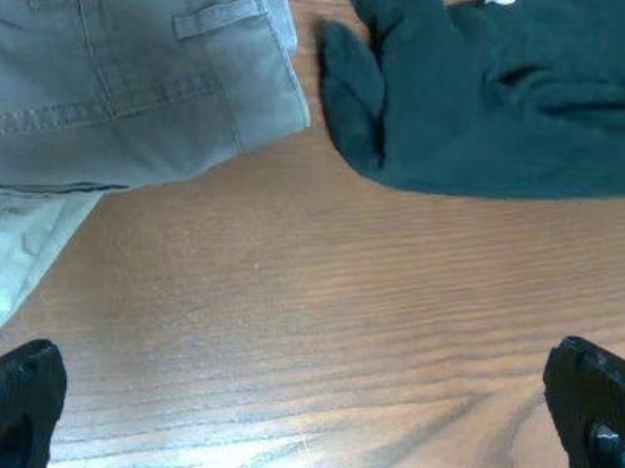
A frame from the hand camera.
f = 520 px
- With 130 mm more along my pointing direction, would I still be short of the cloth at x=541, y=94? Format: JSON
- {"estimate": true}
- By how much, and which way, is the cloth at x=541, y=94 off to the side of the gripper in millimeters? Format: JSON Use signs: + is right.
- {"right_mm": 176}
